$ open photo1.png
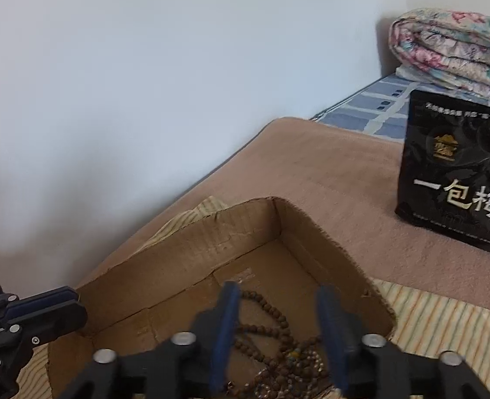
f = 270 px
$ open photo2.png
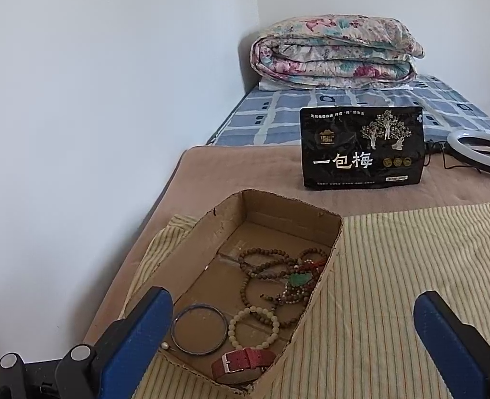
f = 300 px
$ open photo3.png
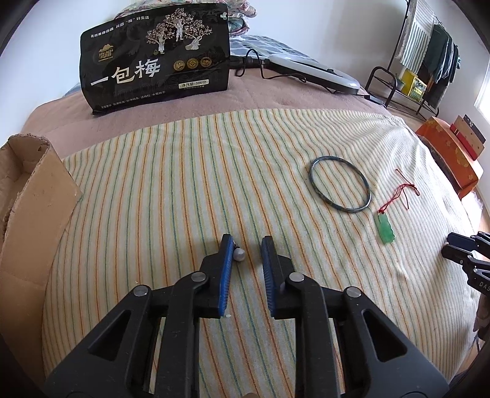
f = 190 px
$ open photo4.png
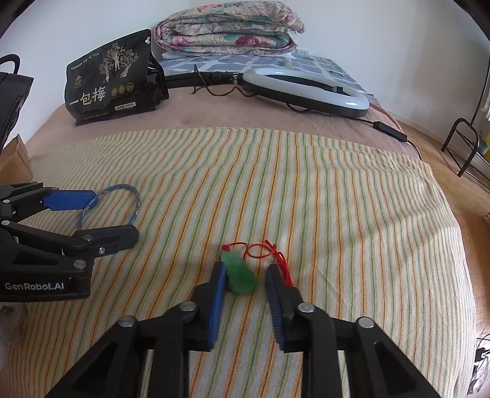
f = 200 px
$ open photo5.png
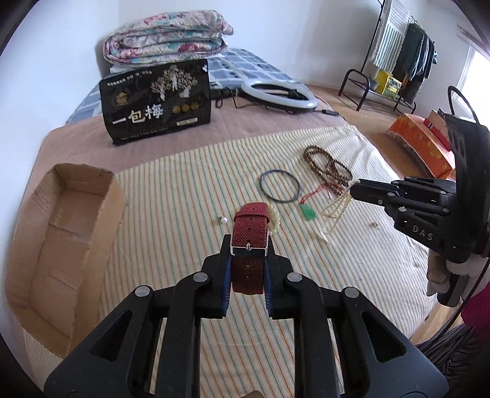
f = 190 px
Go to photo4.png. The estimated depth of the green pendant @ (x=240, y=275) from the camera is 11.4 cm.
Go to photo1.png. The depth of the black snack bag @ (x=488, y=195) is 19.1 cm.
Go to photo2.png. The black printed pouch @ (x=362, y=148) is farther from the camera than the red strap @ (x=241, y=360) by 26.7 cm.
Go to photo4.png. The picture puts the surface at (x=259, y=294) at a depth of 10.9 cm.
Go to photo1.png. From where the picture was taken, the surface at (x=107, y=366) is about 6.0 cm away.
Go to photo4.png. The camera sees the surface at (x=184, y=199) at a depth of 15.5 cm.
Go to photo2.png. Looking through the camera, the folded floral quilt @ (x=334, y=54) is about 108.3 cm away.
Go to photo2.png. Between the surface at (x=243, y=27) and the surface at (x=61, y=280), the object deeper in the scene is the surface at (x=243, y=27).
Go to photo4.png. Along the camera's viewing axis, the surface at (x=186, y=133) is 22.6 cm out.
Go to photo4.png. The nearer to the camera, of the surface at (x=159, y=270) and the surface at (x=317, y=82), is the surface at (x=159, y=270).
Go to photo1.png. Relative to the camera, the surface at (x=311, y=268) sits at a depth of 23.2 cm.
